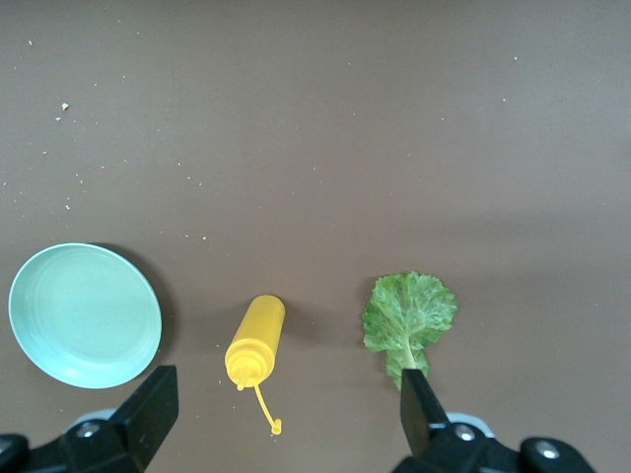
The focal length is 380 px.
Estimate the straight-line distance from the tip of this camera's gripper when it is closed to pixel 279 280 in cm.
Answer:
33.0

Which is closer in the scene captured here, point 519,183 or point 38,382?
point 519,183

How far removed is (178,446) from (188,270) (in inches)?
10.55

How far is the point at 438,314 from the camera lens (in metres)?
0.47

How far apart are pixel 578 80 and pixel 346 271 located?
13.71 inches

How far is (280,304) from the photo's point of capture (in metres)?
0.48

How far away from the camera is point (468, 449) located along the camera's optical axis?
9.7 cm

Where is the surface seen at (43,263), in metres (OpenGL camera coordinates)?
(-0.349, -0.032, -0.482)

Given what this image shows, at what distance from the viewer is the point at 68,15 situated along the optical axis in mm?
439

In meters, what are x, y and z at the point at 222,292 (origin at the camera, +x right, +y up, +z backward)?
(-0.125, -0.071, -0.498)

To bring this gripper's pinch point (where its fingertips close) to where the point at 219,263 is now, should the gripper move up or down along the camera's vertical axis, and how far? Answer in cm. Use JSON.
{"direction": "up", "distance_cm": 2.7}

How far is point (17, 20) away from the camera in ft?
1.45

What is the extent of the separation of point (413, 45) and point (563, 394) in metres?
0.49

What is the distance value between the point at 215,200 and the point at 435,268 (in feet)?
0.95

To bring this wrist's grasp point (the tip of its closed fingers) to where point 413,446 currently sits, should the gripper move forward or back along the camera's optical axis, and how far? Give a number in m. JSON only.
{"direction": "back", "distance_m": 0.036}

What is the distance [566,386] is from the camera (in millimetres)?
506

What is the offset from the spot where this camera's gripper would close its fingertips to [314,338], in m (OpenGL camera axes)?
(0.006, -0.073, -0.342)

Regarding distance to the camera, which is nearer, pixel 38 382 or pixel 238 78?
pixel 238 78

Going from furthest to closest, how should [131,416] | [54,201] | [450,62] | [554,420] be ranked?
[554,420], [54,201], [450,62], [131,416]

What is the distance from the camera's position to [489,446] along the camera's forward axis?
100 mm

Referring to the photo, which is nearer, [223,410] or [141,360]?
[141,360]

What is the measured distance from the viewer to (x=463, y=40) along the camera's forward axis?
0.43 meters

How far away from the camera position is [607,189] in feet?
1.49

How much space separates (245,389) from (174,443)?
0.14m

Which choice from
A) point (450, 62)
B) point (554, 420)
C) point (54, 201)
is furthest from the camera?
point (554, 420)

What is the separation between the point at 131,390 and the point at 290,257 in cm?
30.0

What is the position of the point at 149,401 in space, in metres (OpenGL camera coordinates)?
(-0.055, -0.054, -0.124)
